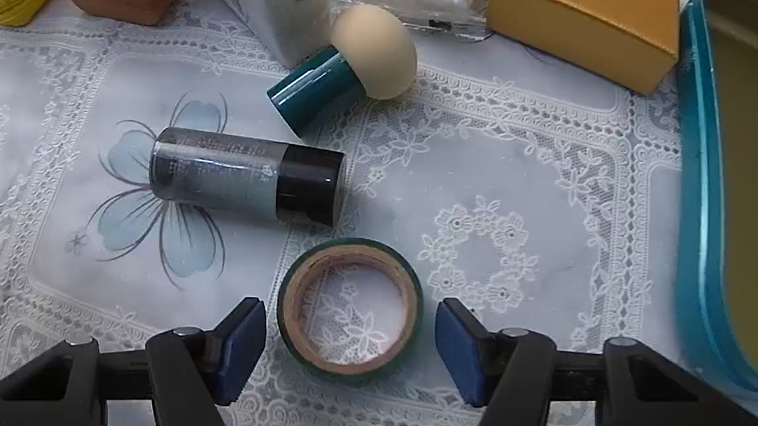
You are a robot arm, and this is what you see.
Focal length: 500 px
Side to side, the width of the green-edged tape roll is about 1.9 inches.
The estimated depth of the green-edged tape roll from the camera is 6.7 inches.
